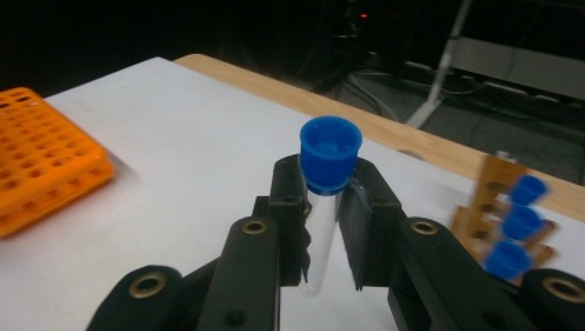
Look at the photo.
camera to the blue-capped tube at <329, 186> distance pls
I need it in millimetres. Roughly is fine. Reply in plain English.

Estimated at 81 mm.

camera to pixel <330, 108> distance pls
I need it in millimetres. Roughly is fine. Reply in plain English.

Estimated at 529 mm.

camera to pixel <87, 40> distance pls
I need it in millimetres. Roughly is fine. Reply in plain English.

Estimated at 1001 mm.

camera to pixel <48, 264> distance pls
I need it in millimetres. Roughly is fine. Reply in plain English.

Estimated at 279 mm.

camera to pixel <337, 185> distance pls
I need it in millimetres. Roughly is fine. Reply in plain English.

Estimated at 82 mm.

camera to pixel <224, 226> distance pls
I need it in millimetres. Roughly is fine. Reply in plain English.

Estimated at 313 mm.

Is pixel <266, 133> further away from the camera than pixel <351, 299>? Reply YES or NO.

YES.

